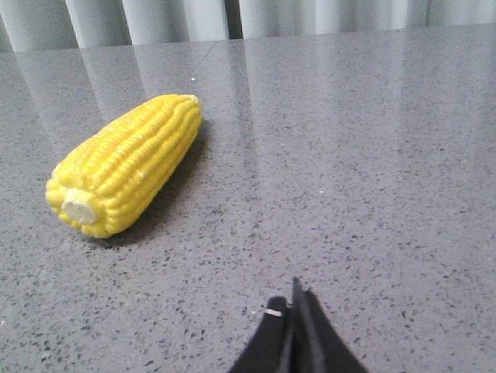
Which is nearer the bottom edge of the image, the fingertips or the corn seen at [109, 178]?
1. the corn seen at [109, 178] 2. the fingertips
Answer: 2. the fingertips
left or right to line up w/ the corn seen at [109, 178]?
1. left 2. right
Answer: 1. left
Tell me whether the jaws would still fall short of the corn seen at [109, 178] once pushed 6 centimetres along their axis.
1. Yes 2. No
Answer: 1. Yes
